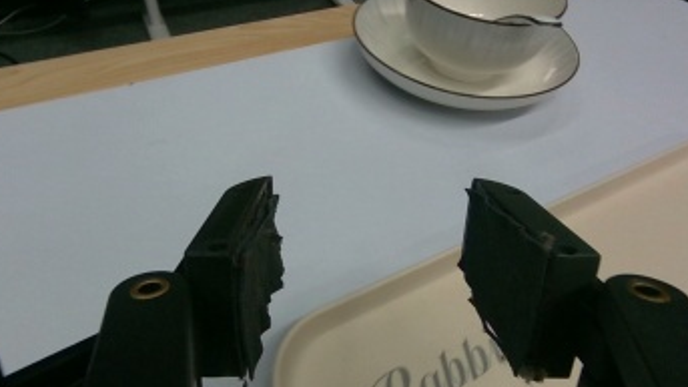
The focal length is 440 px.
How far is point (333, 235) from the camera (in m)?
0.250
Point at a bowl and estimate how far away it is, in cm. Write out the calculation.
Position in the image: (476, 29)
Edges: (408, 20), (556, 20)
Size in the image = 556 − 408 = 148 px
Real size ≈ 9.8 cm
Distance = focal length × real size ÷ size in the image = 440 × 9.8 ÷ 148 = 29.1 cm
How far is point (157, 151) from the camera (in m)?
0.287
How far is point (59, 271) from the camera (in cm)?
22.4
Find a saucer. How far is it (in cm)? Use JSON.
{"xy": [538, 73], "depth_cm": 34.3}
